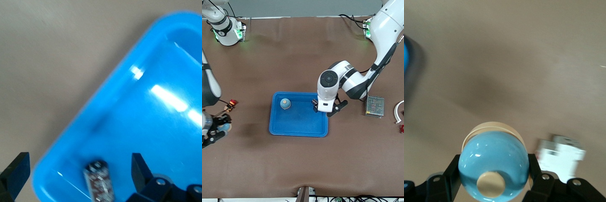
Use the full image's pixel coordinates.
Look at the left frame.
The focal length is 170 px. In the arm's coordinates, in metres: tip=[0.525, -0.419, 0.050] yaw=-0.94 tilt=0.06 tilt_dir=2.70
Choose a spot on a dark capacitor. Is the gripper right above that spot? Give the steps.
Dark capacitor: pixel (99, 180)
Spot straight below the gripper: (85, 141)
Error right in the image ≈ 0.017 m
Error up in the image ≈ -0.037 m
Image right, in the arm's axes = (cos(yaw), sin(yaw)) = (cos(-0.94), sin(-0.94)) = (0.590, -0.808)
Image up, in the arm's axes = (-sin(yaw), cos(yaw)) = (0.808, 0.590)
Move = error right × image right + error up × image up = 0.017 × (0.590, -0.808) + (-0.037) × (0.808, 0.590) = (-0.020, -0.036) m
New position = tip + move = (0.525, -0.419) + (-0.020, -0.036) = (0.505, -0.455) m
Distance to move = √((-0.020)² + (-0.036)²) = 0.041 m
Lined up (within 0.02 m)? 0.041 ≥ 0.02, so no
